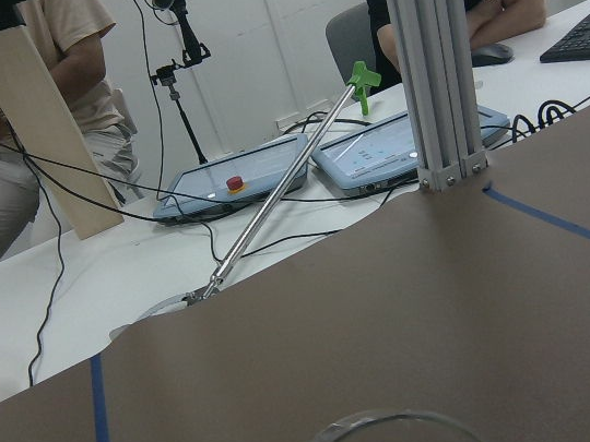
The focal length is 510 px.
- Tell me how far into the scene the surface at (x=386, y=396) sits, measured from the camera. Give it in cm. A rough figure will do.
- approx. 32 cm
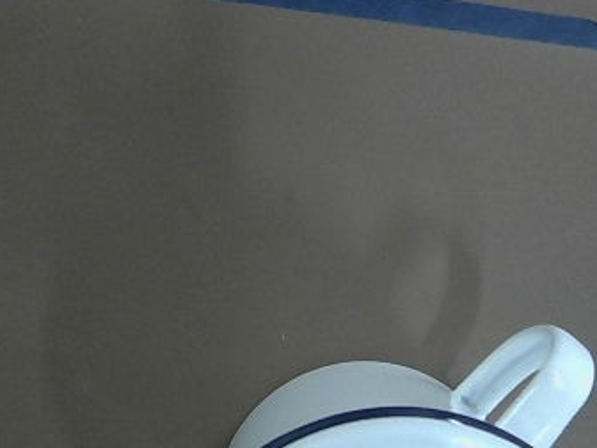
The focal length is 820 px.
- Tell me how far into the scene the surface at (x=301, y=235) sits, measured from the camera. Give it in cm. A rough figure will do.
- approx. 28 cm
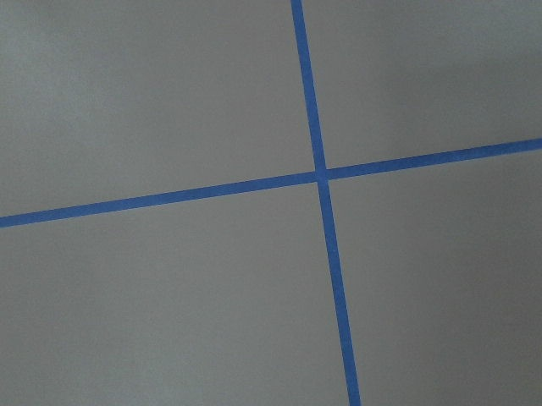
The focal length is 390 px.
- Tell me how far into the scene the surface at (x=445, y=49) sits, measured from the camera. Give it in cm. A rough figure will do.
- approx. 35 cm
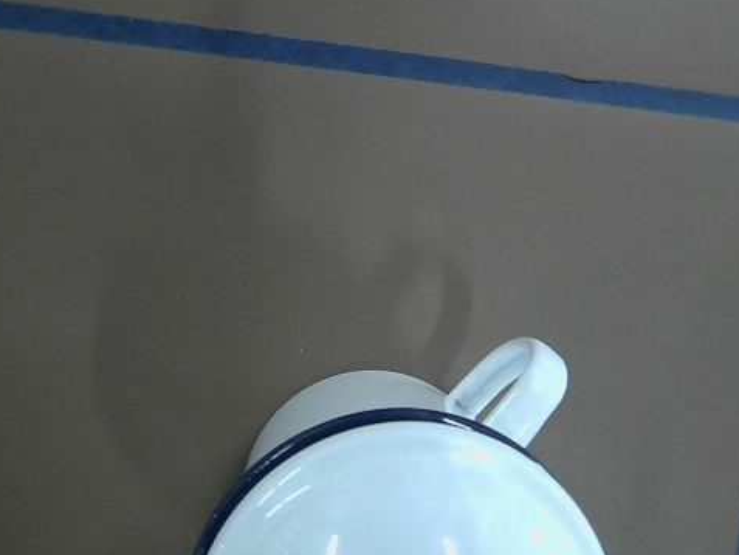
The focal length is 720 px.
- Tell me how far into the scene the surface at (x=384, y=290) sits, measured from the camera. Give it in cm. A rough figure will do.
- approx. 28 cm
